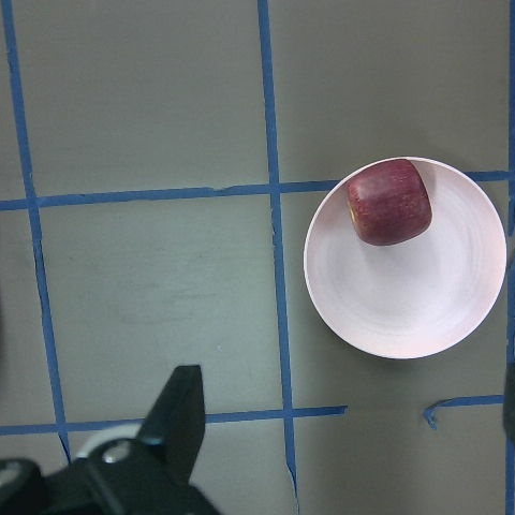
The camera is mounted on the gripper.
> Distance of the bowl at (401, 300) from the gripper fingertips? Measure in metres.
~0.362 m
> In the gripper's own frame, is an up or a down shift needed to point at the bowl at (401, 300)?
down
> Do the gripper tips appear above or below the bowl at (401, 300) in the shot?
below
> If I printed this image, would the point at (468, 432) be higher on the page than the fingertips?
no
